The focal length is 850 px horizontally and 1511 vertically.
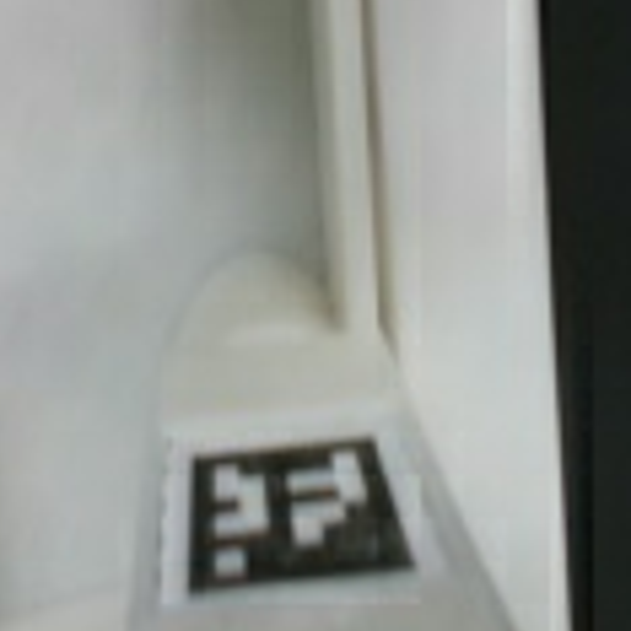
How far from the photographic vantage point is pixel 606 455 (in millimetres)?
146

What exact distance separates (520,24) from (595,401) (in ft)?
0.172

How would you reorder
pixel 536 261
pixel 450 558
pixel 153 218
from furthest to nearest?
1. pixel 153 218
2. pixel 536 261
3. pixel 450 558

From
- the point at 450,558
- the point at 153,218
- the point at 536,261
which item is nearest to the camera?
the point at 450,558

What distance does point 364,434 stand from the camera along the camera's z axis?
0.287 ft

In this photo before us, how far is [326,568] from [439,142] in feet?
0.158

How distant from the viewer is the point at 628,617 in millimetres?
150

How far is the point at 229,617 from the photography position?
0.209ft

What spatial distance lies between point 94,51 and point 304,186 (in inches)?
1.35

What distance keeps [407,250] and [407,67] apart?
1.3 centimetres

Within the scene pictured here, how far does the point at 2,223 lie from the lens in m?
0.129

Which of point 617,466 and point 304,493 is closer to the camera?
point 304,493

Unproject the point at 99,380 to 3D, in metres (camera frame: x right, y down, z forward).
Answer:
(-0.034, 0.006, 0.134)

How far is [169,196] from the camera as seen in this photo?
131mm

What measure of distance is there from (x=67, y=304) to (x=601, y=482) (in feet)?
0.293

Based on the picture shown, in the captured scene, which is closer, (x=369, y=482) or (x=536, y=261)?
(x=369, y=482)

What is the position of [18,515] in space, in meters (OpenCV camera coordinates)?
(-0.048, 0.018, 0.136)

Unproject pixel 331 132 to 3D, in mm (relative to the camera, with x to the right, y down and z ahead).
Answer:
(2, -14, 113)

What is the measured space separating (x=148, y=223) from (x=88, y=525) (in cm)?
3.0

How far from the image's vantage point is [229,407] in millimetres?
96

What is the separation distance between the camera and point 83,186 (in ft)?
0.425

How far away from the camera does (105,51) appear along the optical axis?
127 millimetres

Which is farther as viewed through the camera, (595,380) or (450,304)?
(595,380)
